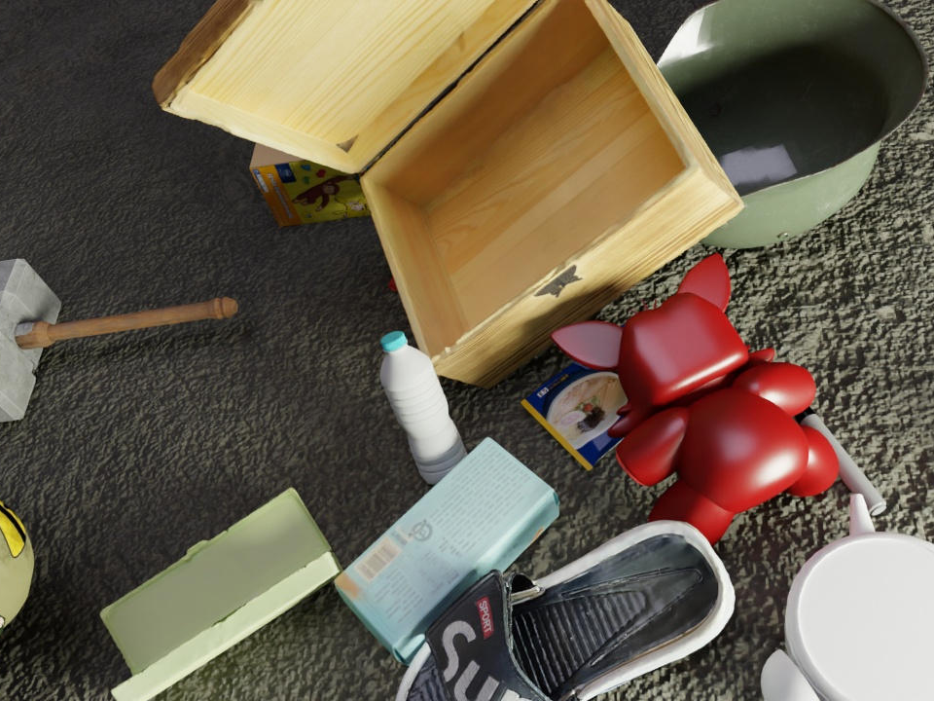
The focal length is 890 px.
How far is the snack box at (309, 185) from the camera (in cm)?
96.8
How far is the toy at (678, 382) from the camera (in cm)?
68.0
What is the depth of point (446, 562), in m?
0.671
